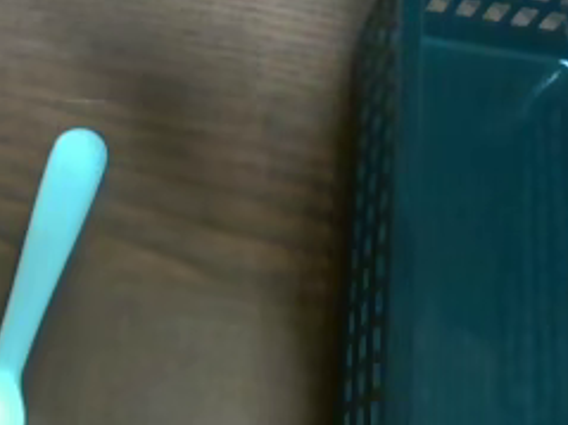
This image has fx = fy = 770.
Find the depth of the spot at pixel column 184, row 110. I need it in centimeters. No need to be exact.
33cm.
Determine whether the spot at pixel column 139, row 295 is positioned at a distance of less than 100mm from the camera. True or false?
False.
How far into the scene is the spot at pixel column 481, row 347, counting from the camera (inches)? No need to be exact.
13in.
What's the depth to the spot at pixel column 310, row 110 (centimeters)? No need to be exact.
34cm.
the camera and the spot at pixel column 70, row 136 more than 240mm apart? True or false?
True.
